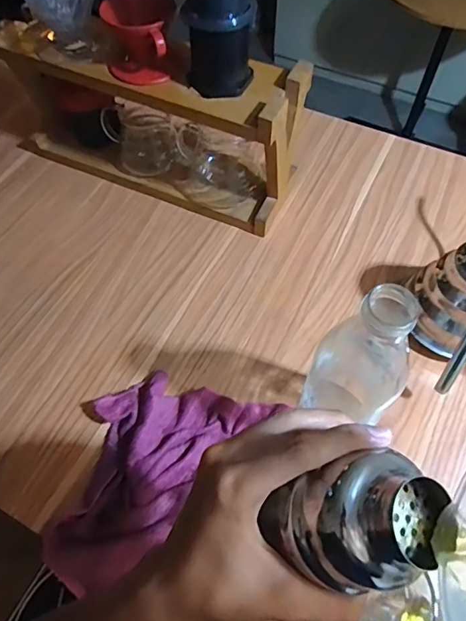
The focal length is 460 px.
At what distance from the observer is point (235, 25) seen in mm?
513

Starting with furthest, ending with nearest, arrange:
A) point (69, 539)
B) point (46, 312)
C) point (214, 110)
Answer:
1. point (46, 312)
2. point (214, 110)
3. point (69, 539)

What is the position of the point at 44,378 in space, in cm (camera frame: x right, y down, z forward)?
(-24.5, 8.8, 59.3)

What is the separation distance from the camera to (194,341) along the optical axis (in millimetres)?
621

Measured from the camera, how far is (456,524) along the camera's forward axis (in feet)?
0.730

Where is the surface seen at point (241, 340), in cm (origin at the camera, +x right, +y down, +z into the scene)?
(1.1, 3.9, 62.2)

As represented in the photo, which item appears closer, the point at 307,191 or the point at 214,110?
the point at 214,110

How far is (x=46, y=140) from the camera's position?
0.783 metres

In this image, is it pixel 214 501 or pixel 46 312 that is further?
pixel 46 312

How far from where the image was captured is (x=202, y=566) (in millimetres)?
251

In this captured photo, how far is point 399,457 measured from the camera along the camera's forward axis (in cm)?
24.6

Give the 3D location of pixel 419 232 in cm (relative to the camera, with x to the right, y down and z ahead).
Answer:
(28.9, -12.1, 71.2)

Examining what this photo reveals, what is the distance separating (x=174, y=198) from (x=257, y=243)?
0.506 ft

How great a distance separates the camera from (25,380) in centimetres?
59.0

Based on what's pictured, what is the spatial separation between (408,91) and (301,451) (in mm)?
2687

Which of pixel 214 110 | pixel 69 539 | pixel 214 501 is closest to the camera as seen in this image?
pixel 214 501

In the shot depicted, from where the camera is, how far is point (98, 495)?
0.508 m

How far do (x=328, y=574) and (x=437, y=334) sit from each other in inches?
16.59

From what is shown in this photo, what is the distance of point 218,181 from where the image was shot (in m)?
0.717

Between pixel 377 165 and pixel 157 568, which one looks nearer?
pixel 157 568

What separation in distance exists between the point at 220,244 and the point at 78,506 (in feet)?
1.324

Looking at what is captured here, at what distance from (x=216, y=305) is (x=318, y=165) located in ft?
1.079

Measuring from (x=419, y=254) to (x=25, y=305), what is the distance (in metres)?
0.582
